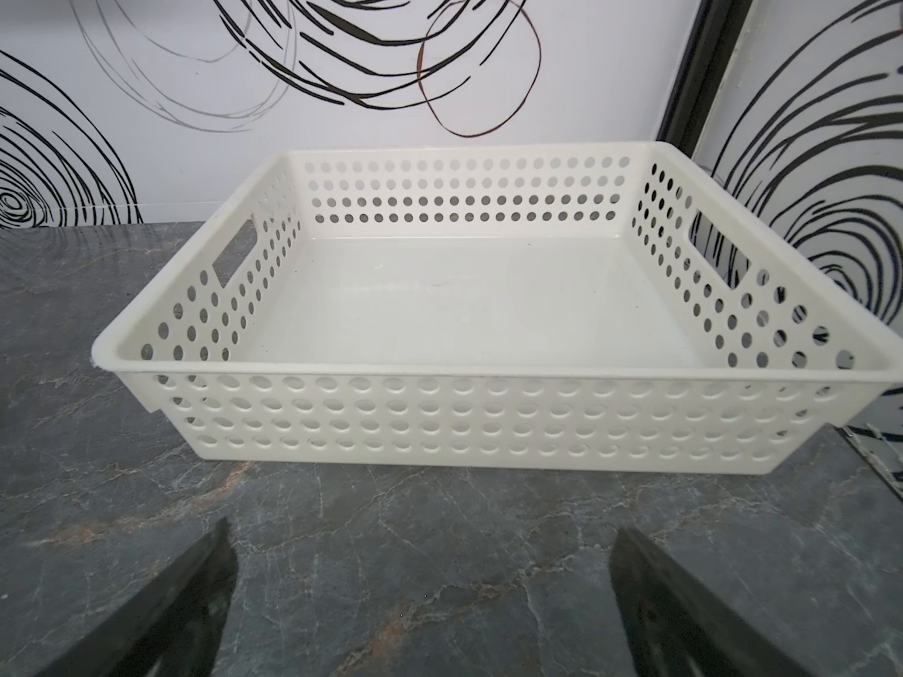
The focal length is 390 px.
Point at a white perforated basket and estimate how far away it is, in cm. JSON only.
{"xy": [499, 306], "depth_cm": 30.8}
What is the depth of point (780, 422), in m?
0.173
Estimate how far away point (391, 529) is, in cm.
19.3
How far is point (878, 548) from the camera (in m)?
0.179
